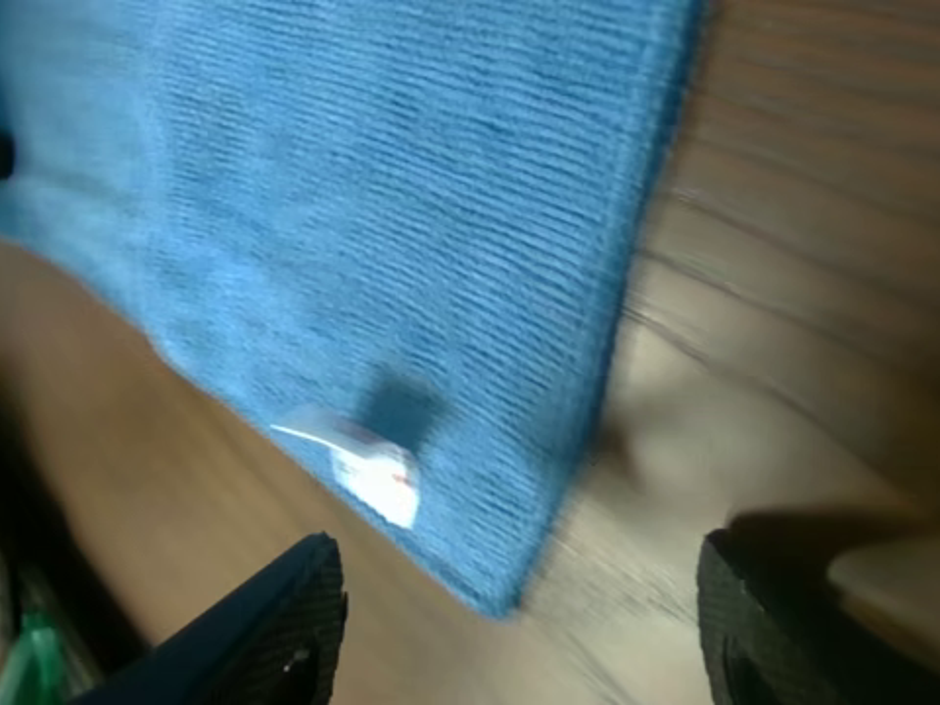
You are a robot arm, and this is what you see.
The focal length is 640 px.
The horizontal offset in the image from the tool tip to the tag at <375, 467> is 0.029 m to the left.
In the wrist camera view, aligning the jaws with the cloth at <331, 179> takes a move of 0.038 m to the left and 0.049 m up.
